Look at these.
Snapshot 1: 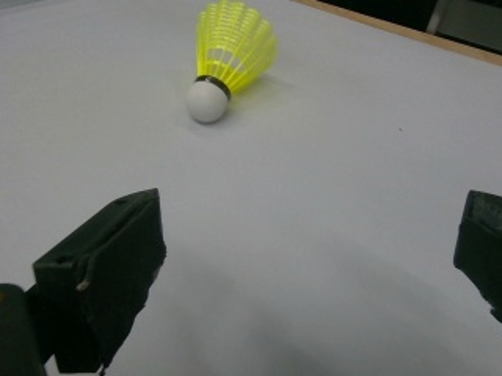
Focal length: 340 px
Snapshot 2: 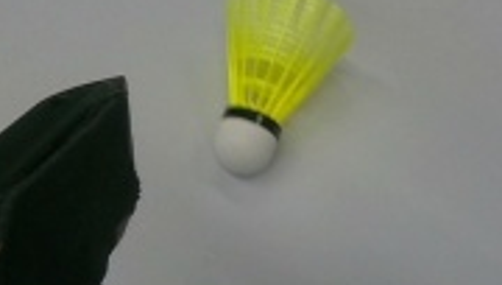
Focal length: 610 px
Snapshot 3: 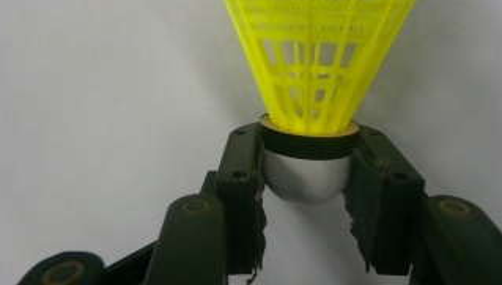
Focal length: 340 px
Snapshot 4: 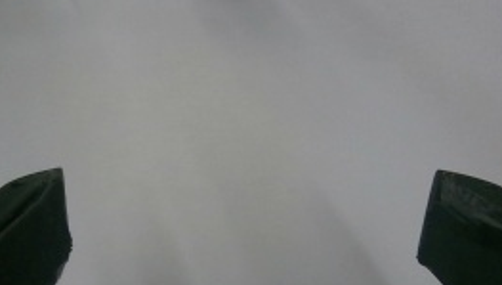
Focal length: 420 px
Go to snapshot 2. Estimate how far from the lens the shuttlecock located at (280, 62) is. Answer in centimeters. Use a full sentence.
The shuttlecock located at (280, 62) appears at a camera distance of 26.3 cm.
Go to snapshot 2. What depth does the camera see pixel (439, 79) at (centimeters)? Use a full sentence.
The z-distance from the camera to pixel (439, 79) is 30.7 cm.
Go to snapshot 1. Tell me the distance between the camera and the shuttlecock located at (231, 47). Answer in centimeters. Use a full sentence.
The shuttlecock located at (231, 47) lies at roughly 23.2 cm from the camera.
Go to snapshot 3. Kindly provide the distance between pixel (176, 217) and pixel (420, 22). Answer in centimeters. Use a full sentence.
The direct distance between pixel (176, 217) and pixel (420, 22) works out to 10.8 cm.
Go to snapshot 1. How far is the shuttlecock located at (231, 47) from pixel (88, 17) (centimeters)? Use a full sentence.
Taking depth into account, the shuttlecock located at (231, 47) and pixel (88, 17) are 20.3 cm apart.
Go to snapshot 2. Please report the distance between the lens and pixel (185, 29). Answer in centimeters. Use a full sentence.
The distance between the lens and pixel (185, 29) is 33.0 cm.
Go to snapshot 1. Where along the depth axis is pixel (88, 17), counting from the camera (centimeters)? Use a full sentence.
The distance between the lens and pixel (88, 17) is 34.9 cm.
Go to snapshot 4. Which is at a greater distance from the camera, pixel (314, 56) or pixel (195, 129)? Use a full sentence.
Of pixel (314, 56) and pixel (195, 129), the camera is farther from pixel (314, 56).
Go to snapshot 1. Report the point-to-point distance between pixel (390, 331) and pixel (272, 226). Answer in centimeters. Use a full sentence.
Measured in 3D, the distance from pixel (390, 331) to pixel (272, 226) is 7.1 cm.
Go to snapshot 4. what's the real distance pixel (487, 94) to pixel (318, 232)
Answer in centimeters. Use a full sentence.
In the real scene, pixel (487, 94) and pixel (318, 232) are separated by 18.1 cm, point to point.
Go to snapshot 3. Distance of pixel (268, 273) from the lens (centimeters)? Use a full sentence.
Pixel (268, 273) sits 12.9 cm from the camera.
